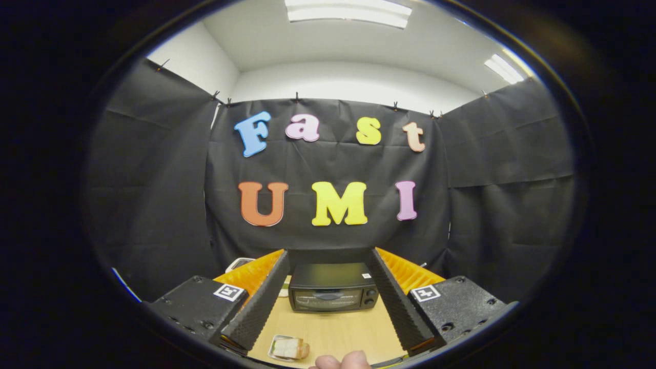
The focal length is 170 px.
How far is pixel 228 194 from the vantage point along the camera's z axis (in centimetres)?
90.0

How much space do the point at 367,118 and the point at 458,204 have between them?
1.051 m

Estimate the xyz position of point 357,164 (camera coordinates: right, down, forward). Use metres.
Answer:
(0.164, -0.172, 1.062)

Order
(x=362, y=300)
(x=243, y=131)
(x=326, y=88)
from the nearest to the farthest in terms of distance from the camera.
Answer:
(x=362, y=300), (x=243, y=131), (x=326, y=88)

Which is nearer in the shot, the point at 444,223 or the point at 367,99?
the point at 444,223

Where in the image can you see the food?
[290, 349]

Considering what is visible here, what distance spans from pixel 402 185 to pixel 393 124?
566 millimetres

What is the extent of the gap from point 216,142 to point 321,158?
0.784m

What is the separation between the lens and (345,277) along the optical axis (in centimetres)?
57.2

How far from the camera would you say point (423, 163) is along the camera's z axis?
3.585 feet

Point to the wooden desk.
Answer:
(353, 330)

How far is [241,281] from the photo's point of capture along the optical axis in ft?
0.255

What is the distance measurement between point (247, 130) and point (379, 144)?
0.936 meters

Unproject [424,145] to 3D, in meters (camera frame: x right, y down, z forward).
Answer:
(0.727, -0.378, 1.132)

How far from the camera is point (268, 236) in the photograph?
0.914 m

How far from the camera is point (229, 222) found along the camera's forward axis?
0.867 metres

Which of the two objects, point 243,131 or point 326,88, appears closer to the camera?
point 243,131

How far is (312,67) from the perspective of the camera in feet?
4.143

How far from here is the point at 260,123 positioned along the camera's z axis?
1000mm

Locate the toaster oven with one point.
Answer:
(333,288)
